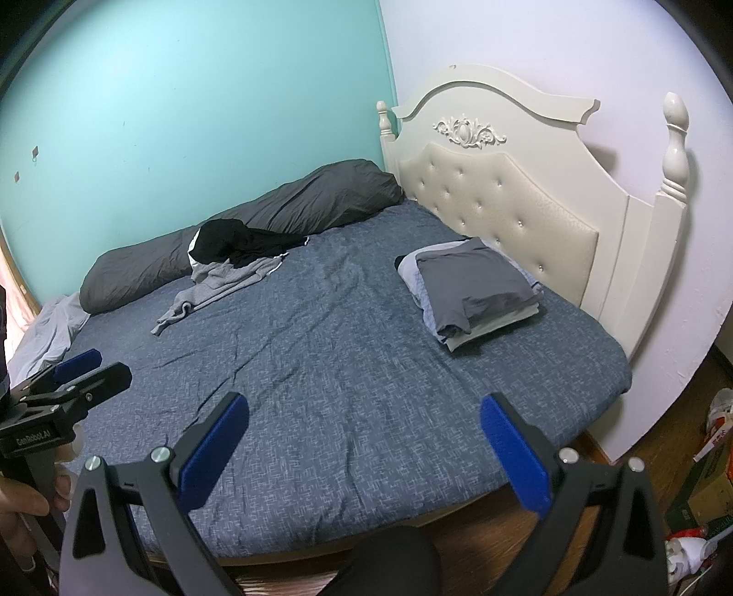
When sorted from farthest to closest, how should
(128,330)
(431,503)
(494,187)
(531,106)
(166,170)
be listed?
(166,170) → (128,330) → (494,187) → (531,106) → (431,503)

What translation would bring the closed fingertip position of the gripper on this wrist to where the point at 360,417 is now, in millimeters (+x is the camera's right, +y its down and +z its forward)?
(-8, 158, 376)

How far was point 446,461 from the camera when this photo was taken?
15.57 inches

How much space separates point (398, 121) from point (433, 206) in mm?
625

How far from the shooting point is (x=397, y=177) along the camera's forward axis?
4.513ft

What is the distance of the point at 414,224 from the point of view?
1.140m

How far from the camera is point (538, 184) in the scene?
0.581m

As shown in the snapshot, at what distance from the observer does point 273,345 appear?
0.724m

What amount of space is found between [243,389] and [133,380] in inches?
17.52

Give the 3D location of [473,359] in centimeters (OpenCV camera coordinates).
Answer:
(22.7, 9.3, 54.7)

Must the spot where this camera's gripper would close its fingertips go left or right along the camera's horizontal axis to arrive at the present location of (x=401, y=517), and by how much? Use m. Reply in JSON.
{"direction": "right", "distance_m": 0.057}

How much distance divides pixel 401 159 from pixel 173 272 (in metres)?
1.253

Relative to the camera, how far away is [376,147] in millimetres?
1387

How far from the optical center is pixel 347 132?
4.259 feet

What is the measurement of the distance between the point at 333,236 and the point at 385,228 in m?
0.228

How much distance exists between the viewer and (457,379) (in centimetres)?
52.1

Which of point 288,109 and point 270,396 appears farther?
point 288,109

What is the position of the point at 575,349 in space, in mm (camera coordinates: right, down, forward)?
(456, 76, 478)

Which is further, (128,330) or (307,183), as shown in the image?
(307,183)

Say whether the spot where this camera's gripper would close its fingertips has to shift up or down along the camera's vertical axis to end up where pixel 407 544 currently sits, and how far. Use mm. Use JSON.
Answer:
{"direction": "down", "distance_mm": 283}

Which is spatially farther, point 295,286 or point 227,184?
point 227,184

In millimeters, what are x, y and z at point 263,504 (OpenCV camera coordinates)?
(-175, 329, 384)

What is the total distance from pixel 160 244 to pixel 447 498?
1.547 metres

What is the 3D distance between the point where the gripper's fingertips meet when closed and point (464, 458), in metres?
0.365

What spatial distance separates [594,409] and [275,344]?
0.770 meters

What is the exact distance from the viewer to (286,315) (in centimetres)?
82.1

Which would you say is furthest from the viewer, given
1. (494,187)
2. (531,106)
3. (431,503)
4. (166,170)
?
(166,170)
